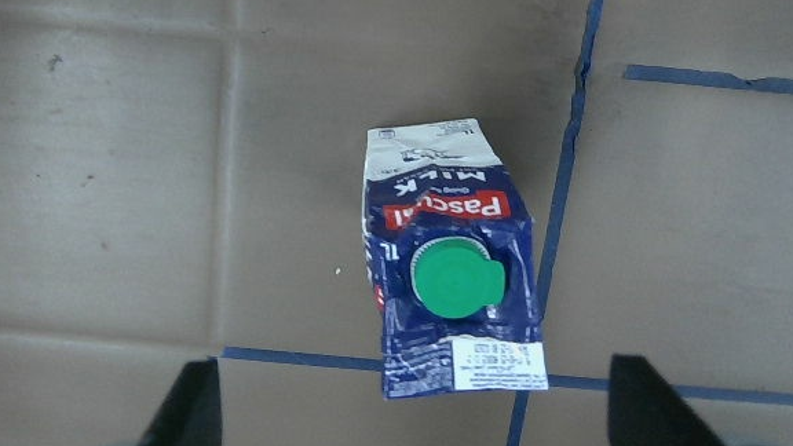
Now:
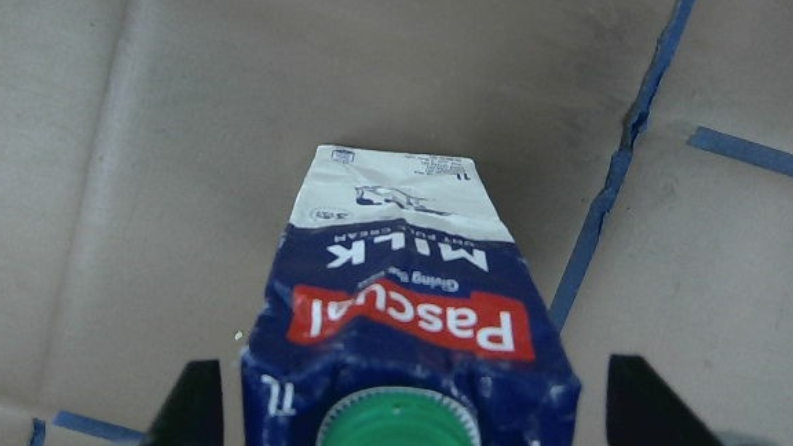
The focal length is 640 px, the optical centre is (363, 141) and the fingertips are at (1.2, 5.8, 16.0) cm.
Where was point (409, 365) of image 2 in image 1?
[449, 227]
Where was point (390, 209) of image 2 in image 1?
[425, 160]
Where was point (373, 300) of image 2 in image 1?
[425, 203]
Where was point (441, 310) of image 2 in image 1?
[461, 203]
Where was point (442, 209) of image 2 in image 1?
[457, 155]
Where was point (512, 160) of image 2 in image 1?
[503, 113]
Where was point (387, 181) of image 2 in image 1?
[420, 144]
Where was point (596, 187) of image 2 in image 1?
[565, 121]
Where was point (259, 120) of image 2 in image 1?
[324, 121]
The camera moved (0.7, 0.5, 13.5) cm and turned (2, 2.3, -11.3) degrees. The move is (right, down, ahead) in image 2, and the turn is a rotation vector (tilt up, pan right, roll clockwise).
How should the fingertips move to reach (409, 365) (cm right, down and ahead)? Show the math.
Same point in image 1: (449, 227)
Lens distortion: small
With the camera's turn undone = (449, 227) rotated by (-2, -2.3, 11.3) degrees = (403, 262)
Parallax in y = 262 - 365 = -103 px
Pixels from centre = 262 - 141 = 121 px
Depth = (focal length * move down - pixels from centre * move ahead) / parallax = (640 * 0.5 - 121 * 13.5) / (-103) = (320 - 1633.5) / (-103) = -1313.5 / (-103) = 12.8 cm
Right of the camera = (x - centre x) * depth / focal length = (409 - 363) * 12.8 / 640 = 0.9 cm
Down from the camera = (y - centre y) * depth / focal length = (365 - 141) * 12.8 / 640 = 4.5 cm
From the fingertips = (right, down, depth) - fingertips = (0.9, 4.5, 12.8) - (1.2, 5.8, 16.0) = (-0.3, -1.3, -3.2) cm
Between the fingers? maybe
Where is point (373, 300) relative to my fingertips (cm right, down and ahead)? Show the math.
Same point in image 1: (425, 203)
Lens distortion: small
With the camera's turn undone = (425, 203) rotated by (-2, -2.3, 11.3) degrees = (384, 234)
Parallax in y = 234 - 300 = -66 px
Pixels from centre = 234 - 141 = 93 px
Depth = (focal length * move down - pixels from centre * move ahead) / parallax = (640 * 0.5 - 93 * 13.5) / (-66) = (320 - 1255.5) / (-66) = -935.5 / (-66) = 14.2 cm
Right of the camera = (x - centre x) * depth / focal length = (373 - 363) * 14.2 / 640 = 0.2 cm
Down from the camera = (y - centre y) * depth / focal length = (300 - 141) * 14.2 / 640 = 3.5 cm
From the fingertips = (right, down, depth) - fingertips = (0.2, 3.5, 14.2) - (1.2, 5.8, 16.0) = (-1.0, -2.3, -1.8) cm
Between the fingers? no
